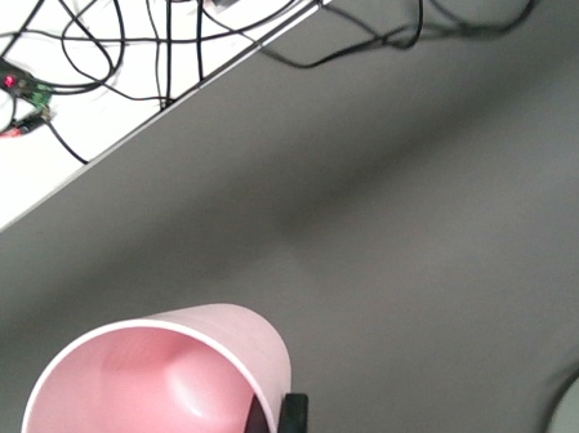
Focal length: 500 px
distance from camera to point (359, 411) in cm? Leave out the unit. 53.2
Report the depth value at point (476, 233). I need it in cm. Leave out the unit. 52.0
What's the distance to point (418, 219) from the camera position in cm? Leave out the unit. 53.1
Range to point (574, 182) in cm? Leave out the unit. 50.7
How far is point (359, 411) to point (574, 182) in cm? Leave out the unit. 33.2
